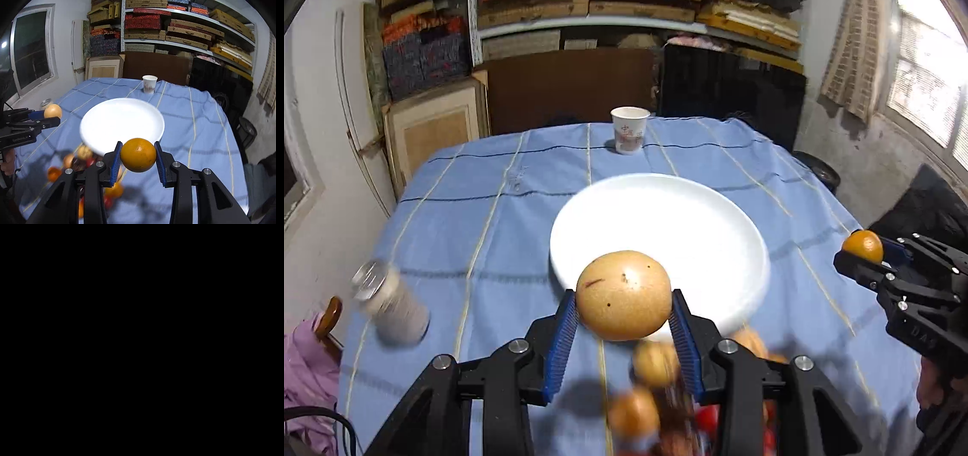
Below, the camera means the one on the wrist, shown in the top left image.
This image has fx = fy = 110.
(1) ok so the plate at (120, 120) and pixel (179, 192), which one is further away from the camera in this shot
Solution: plate at (120, 120)
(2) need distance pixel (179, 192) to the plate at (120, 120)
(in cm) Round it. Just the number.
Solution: 32
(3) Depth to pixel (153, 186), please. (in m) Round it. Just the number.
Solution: 0.20
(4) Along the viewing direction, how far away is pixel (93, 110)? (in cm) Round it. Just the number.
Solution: 35
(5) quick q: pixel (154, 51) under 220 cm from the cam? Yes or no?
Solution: Yes.
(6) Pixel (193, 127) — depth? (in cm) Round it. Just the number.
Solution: 33
